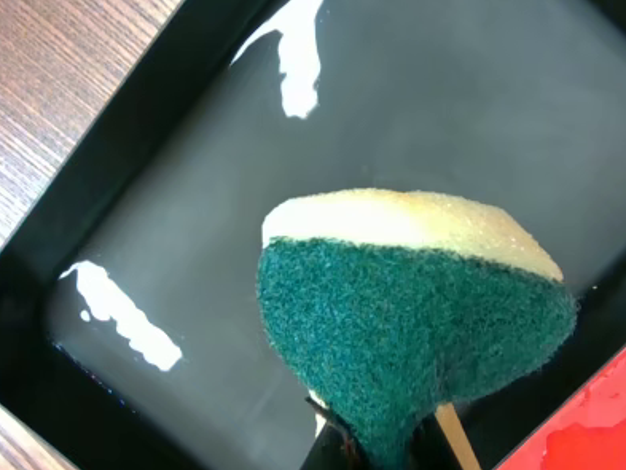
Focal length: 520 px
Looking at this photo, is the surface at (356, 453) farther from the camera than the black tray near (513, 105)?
No

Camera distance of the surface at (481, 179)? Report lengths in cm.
20 cm

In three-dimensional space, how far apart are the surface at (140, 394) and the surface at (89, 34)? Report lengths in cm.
16 cm

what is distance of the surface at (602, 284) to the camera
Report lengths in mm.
194 mm

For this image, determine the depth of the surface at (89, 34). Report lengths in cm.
23 cm

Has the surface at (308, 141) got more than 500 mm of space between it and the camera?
No

